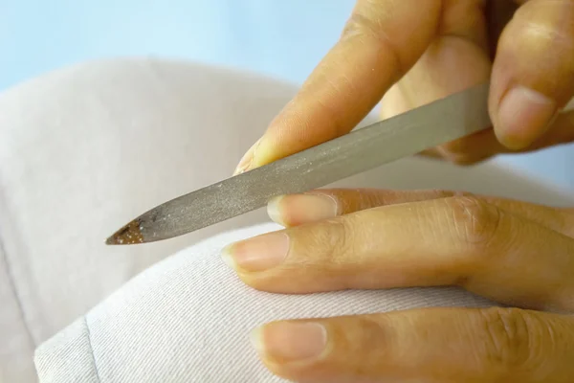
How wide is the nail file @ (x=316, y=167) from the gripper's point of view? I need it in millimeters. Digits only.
9
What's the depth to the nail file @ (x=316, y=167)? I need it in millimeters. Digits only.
192
